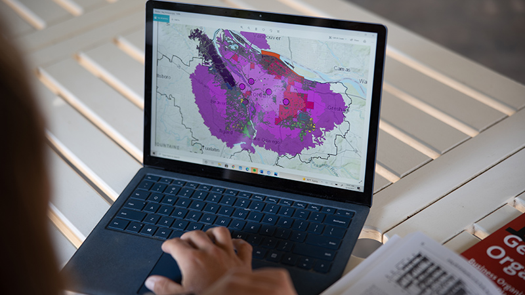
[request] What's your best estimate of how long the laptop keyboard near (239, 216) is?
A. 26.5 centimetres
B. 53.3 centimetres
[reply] A
